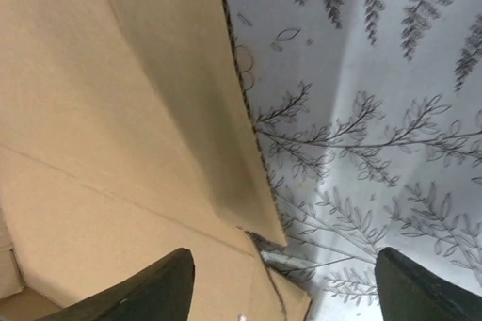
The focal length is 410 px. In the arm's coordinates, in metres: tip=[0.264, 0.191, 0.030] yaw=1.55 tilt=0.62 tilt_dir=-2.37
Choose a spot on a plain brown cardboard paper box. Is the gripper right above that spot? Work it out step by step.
Plain brown cardboard paper box: at (78, 65)
Where the gripper would land: (314, 224)
Gap right in the picture ≈ -0.112 m
Gap up in the picture ≈ 0.061 m
Picture right, in the arm's axes = (cos(yaw), sin(yaw)) = (cos(1.55), sin(1.55)) = (0.021, 1.000)
Picture up, in the arm's axes = (-sin(yaw), cos(yaw)) = (-1.000, 0.021)
Move = gap right × picture right + gap up × picture up = -0.112 × (0.021, 1.000) + 0.061 × (-1.000, 0.021) = (-0.063, -0.111) m
Goal = tip + move = (0.264, 0.191) + (-0.063, -0.111) = (0.201, 0.080) m
Distance to move = √((-0.063)² + (-0.111)²) = 0.128 m
Lined up (within 0.02 m)? 0.128 ≥ 0.02, so no
